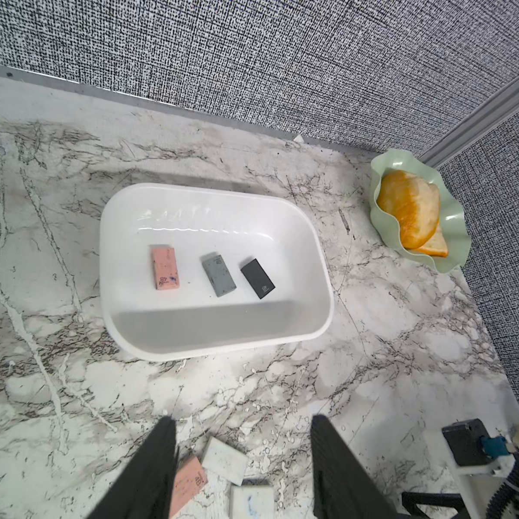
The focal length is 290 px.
Query: If the image were mirrored left-to-right, which side would the black eraser at (254, 273) be on relative to the pink eraser at (161, 253), left or right?
Result: left
Query: If the pink eraser at (161, 253) were shoved to the right across the picture, would it head toward the middle or the edge?
Result: the middle
